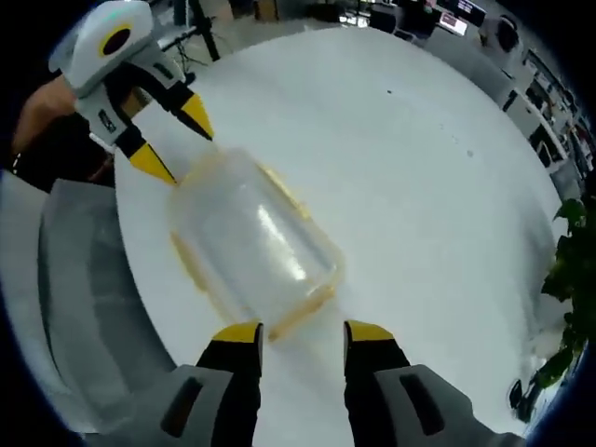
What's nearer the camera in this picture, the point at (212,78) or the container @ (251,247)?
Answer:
The container @ (251,247).
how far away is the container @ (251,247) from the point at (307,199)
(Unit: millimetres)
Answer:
90mm.
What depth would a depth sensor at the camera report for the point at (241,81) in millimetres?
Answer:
344mm.
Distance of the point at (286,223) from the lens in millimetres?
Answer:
236mm.
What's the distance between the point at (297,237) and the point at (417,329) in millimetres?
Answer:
191mm.
